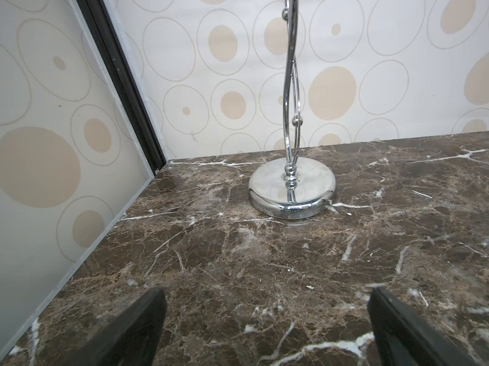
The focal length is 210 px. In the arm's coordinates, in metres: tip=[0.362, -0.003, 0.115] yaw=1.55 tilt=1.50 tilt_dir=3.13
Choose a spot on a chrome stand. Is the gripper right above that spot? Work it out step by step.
Chrome stand: at (294, 195)
Spot straight below the gripper: below the picture
Error right in the picture ≈ 0.032 m
Error up in the picture ≈ 0.194 m
Picture right, in the arm's axes = (cos(yaw), sin(yaw)) = (cos(1.55), sin(1.55)) = (0.021, 1.000)
Picture up, in the arm's axes = (-sin(yaw), cos(yaw)) = (-1.000, 0.021)
Move = error right * picture right + error up * picture up = 0.032 * (0.021, 1.000) + 0.194 * (-1.000, 0.021) = (-0.193, 0.036) m
Goal = tip + move = (0.362, -0.003) + (-0.193, 0.036) = (0.169, 0.033) m
Distance to move = sqrt((-0.193)^2 + 0.036^2) = 0.196 m
Lined up (within 0.02 m)? 0.196 >= 0.02, so no
